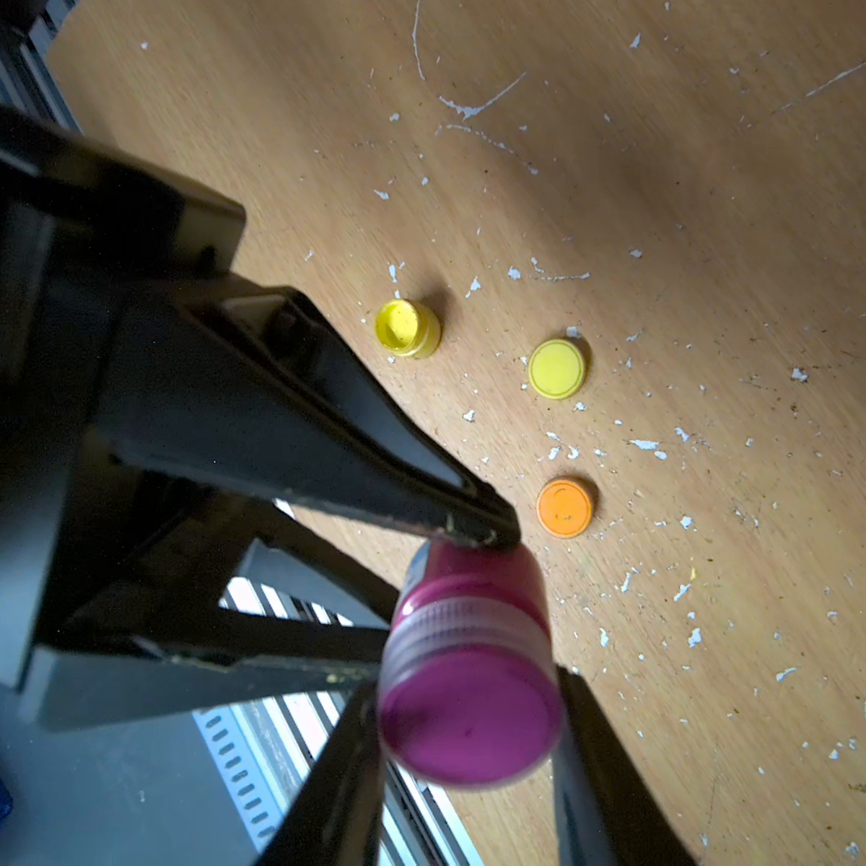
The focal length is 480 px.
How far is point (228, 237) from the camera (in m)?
0.102
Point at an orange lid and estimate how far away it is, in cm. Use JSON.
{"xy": [562, 503], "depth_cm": 28.2}
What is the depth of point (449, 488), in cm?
9.6
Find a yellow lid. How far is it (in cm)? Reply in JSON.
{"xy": [557, 362], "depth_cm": 27.9}
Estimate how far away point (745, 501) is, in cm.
25.9
